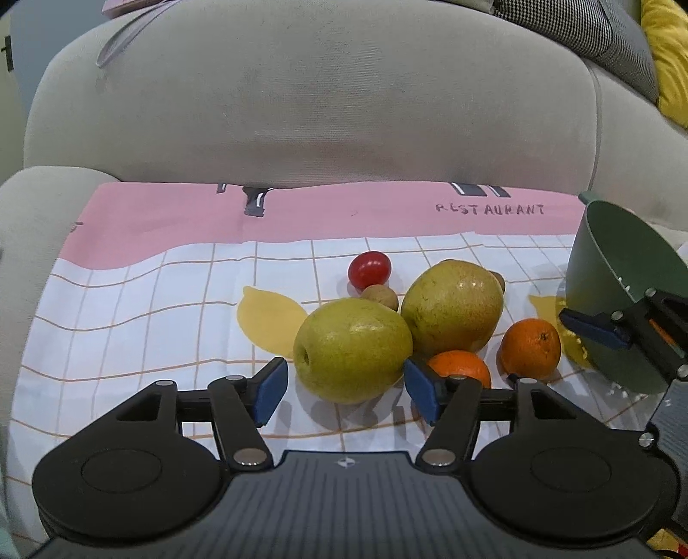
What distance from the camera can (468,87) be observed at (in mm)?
346

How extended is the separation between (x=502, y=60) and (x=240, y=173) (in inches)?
15.71

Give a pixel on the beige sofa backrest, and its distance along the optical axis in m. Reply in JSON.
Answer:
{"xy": [323, 94], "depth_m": 0.333}

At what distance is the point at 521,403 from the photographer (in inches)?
3.04

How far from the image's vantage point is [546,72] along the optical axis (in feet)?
1.128

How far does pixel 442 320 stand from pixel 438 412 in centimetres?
8.2

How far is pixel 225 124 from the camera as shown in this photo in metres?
0.333

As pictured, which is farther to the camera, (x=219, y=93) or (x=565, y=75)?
(x=565, y=75)

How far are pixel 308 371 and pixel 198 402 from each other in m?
0.073

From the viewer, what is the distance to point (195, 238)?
0.894ft

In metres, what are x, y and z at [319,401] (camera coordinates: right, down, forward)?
(-0.015, 0.069, 0.182)

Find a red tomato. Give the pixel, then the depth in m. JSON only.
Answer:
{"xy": [369, 268], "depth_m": 0.231}

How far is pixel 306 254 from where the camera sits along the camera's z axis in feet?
0.885

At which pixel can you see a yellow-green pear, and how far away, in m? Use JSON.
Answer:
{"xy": [353, 349], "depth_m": 0.152}

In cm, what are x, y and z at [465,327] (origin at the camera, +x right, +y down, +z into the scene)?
(6.9, 2.4, 17.4)

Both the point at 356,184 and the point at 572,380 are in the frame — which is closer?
the point at 572,380

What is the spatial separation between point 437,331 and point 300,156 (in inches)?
11.15

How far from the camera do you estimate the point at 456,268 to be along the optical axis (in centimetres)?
18.6

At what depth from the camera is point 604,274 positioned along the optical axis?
16.4cm

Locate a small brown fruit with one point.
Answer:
[379, 296]

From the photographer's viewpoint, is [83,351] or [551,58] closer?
[83,351]

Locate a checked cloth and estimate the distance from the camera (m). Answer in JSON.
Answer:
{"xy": [128, 326], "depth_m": 0.210}
